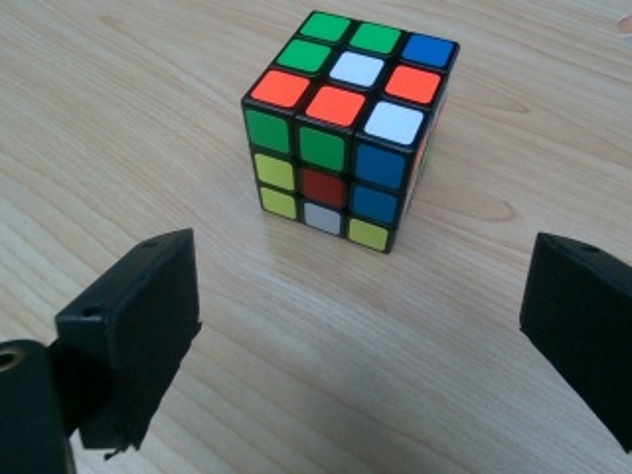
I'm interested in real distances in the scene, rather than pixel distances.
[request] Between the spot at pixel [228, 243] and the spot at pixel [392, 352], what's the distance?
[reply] 7.4 cm
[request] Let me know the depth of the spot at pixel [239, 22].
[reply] 25.0 cm
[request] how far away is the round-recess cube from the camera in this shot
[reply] no round-recess cube in view
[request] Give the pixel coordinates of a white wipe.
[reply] white wipe not visible
